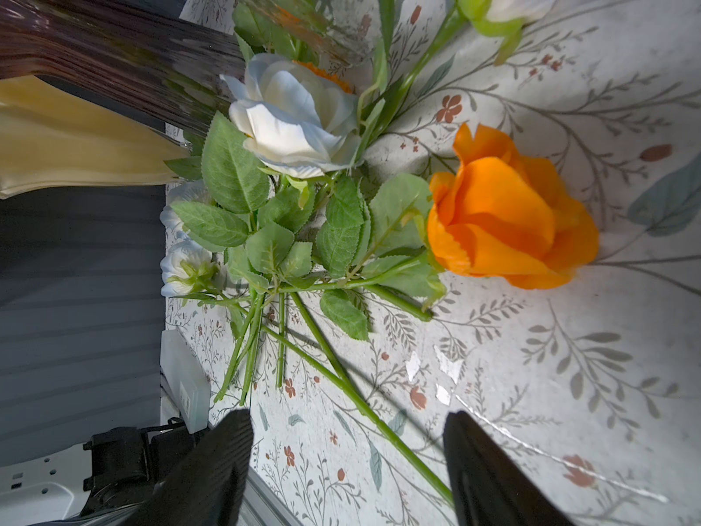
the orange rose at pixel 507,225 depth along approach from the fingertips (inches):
1.5
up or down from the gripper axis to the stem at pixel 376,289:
down
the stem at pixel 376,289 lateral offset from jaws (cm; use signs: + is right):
1.7
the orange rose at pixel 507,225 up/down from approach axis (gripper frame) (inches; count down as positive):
-2.0
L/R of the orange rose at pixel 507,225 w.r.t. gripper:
right
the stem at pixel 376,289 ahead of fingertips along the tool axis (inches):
4.5
